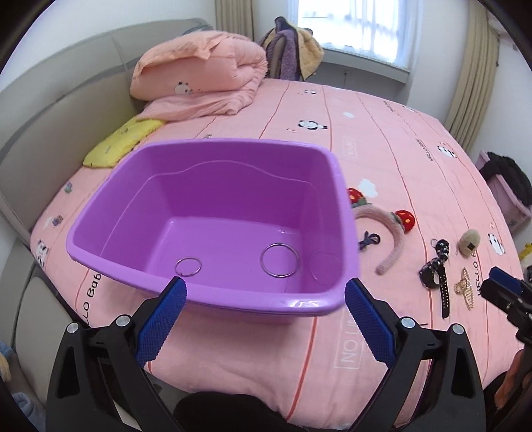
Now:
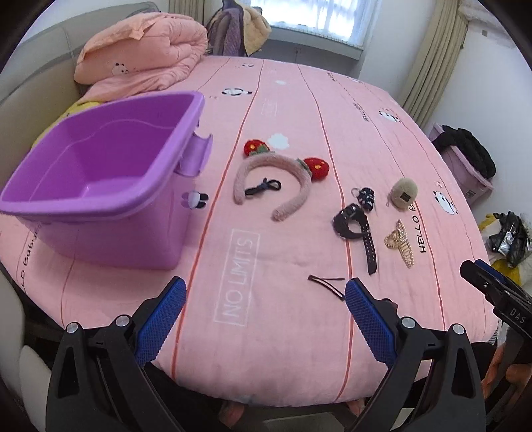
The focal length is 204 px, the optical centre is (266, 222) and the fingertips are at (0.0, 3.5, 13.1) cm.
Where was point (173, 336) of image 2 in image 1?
[296, 385]
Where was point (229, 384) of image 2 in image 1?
[339, 416]
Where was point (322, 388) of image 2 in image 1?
[404, 413]
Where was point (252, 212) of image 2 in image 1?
[360, 266]
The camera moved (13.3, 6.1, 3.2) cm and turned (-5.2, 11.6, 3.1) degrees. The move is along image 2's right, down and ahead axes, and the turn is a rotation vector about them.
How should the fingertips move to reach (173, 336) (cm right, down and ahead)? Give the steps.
Match in image 1: (296, 385)
Lens distortion: too large to triangulate
Depth ≈ 22.5 cm
Right of the camera ≈ -12.6 cm
Down from the camera ≈ 15.5 cm
Offset = (right, down, depth) - fingertips = (-12.6, 15.5, 22.5) - (0.0, 3.5, 13.1) = (-12.6, 12.0, 9.4) cm
Is that point where the fingertips would close? no
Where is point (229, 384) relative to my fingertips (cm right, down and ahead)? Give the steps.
Match in image 1: (339, 416)
Lens distortion: too large to triangulate
Depth ≈ 20.2 cm
Right of the camera ≈ -4.8 cm
Down from the camera ≈ 21.2 cm
Offset = (right, down, depth) - fingertips = (-4.8, 21.2, 20.2) - (0.0, 3.5, 13.1) = (-4.8, 17.7, 7.1) cm
Is that point where the fingertips would close? no
